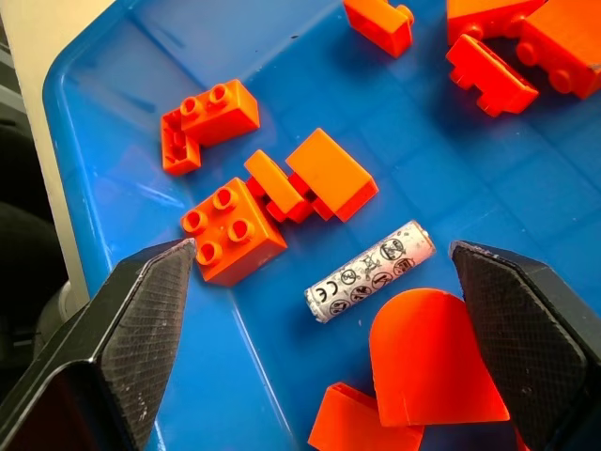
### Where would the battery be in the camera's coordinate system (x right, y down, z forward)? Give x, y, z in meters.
0.038, 0.007, 0.126

